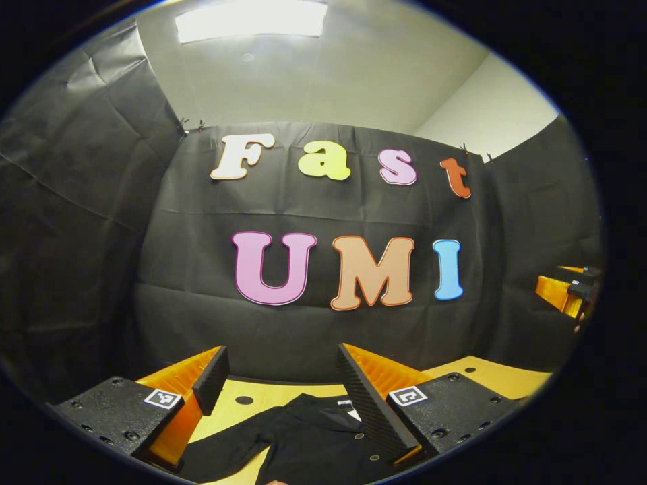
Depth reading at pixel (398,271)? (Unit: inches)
30.0 inches
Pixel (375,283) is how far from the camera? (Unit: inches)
29.0 inches
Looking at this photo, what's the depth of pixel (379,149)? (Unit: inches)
37.7 inches
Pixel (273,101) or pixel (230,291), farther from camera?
pixel (273,101)
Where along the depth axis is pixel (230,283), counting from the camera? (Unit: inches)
27.3 inches
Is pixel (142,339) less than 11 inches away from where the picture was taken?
no
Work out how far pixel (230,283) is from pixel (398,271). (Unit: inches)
24.2 inches
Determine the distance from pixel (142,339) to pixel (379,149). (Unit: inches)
57.2 inches
